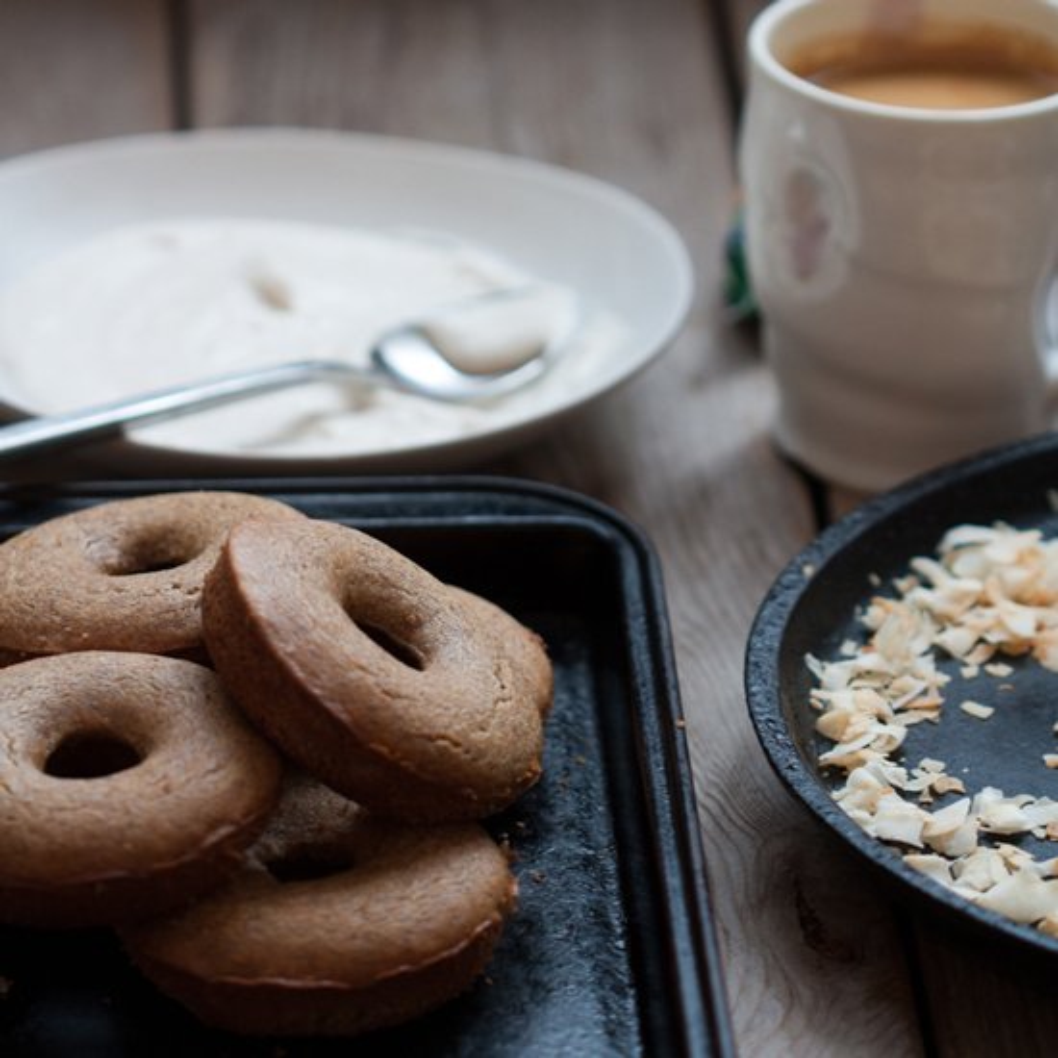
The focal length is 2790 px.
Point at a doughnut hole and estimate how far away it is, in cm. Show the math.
Pixel: (147, 551)
Endpoints: (91, 556), (204, 541)
Size in the image = √((204 − 91)² + (556 − 541)²) = 114 px
Physical size ≈ 2.6 cm
Depth = focal length × physical size / size in the image = 2790 × 2.6 / 114 = 63.6 cm
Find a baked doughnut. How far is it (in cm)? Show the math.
Pixel: (335, 922)
Endpoints: (143, 968), (512, 880)
Size in the image = √((512 − 143)² + (968 − 880)²) = 379 px
Physical size ≈ 7.5 cm
Depth = focal length × physical size / size in the image = 2790 × 7.5 / 379 = 55.2 cm
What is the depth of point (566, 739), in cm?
64.2
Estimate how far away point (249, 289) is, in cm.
82.3
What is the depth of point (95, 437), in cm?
71.1
